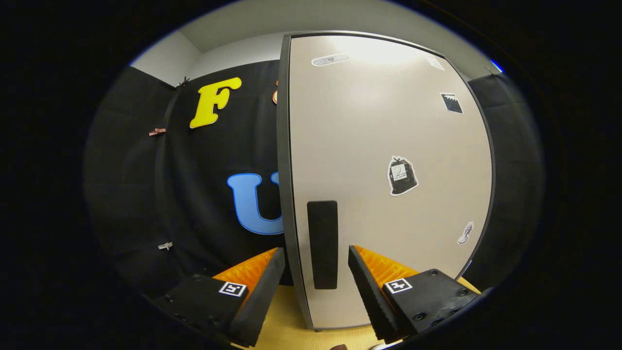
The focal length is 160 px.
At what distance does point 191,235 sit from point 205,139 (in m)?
0.610

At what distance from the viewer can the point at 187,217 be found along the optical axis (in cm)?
64.0

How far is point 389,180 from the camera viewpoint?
199 millimetres

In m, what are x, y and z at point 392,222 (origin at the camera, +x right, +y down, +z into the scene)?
(0.111, 0.067, 0.203)

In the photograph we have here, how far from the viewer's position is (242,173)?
0.672m

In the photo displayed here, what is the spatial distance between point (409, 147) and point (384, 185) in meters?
0.075

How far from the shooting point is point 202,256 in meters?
0.642

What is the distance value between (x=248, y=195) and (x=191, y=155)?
1.389ft

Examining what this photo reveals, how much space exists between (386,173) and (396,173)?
0.053 ft

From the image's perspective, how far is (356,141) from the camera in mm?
198

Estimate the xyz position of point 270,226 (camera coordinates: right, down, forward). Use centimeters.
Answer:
(-20.0, 23.1, 67.1)

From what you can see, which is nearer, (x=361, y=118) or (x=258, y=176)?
(x=361, y=118)

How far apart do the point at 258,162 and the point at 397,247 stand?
0.642m

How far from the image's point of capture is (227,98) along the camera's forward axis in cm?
64.9

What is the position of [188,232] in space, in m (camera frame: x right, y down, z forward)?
(-0.706, 0.325, 0.638)

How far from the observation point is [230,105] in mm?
654

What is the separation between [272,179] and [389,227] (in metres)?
0.568

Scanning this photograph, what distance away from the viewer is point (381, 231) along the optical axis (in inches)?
8.01

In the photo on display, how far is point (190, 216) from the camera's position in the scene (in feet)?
2.110

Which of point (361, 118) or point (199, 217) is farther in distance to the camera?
point (199, 217)
